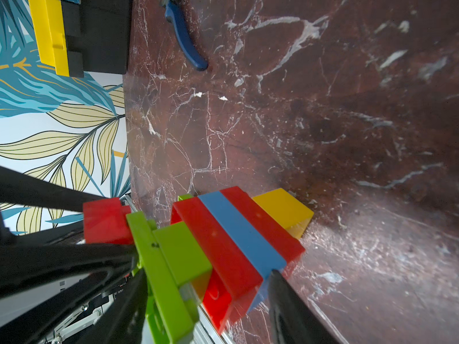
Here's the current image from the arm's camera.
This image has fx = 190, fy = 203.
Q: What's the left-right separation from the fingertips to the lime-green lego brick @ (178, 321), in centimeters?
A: left: 1.1
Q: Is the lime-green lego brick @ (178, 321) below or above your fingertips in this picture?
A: below
